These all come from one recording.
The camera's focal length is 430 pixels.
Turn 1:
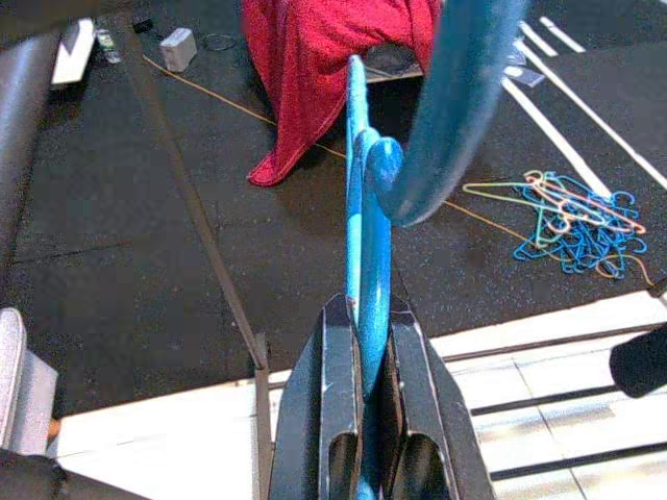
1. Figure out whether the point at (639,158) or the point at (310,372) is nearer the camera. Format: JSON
{"answer": "point at (310,372)"}
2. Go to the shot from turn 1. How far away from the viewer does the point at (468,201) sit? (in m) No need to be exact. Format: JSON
{"answer_m": 1.20}
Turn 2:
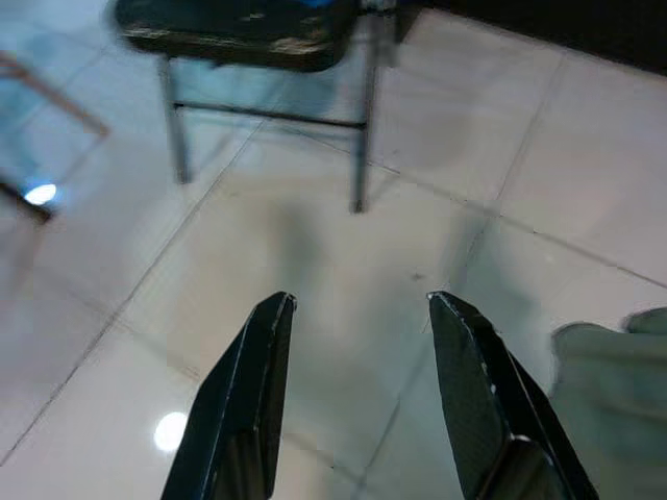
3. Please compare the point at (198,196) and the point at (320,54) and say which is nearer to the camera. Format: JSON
{"answer": "point at (320,54)"}
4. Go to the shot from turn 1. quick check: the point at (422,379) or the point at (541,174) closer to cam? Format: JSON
{"answer": "point at (422,379)"}
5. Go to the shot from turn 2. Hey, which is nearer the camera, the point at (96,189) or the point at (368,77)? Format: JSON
{"answer": "point at (368,77)"}
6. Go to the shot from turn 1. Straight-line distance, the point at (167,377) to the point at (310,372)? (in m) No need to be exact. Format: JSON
{"answer_m": 0.93}
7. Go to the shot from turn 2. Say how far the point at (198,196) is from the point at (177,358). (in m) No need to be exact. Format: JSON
{"answer_m": 0.34}
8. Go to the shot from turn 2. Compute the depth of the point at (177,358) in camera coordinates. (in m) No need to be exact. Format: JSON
{"answer_m": 0.79}
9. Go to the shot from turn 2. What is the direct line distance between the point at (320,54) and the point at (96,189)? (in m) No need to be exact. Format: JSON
{"answer_m": 0.63}
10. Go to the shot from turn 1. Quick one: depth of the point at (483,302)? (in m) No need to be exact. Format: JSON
{"answer_m": 1.01}
